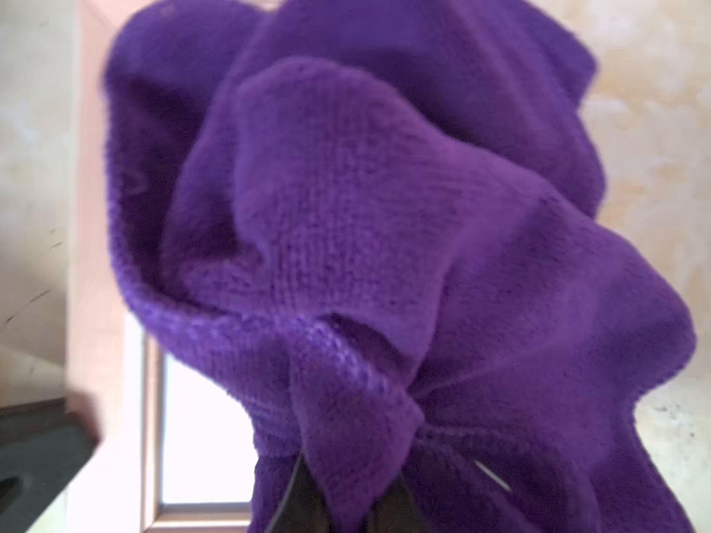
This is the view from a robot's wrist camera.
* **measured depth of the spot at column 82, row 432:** 9.4 cm.
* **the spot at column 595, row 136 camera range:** 13.2 cm.
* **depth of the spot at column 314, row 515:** 5.9 cm.
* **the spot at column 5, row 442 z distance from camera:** 8.0 cm.
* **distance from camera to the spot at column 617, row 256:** 9.7 cm.
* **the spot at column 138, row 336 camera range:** 10.7 cm.
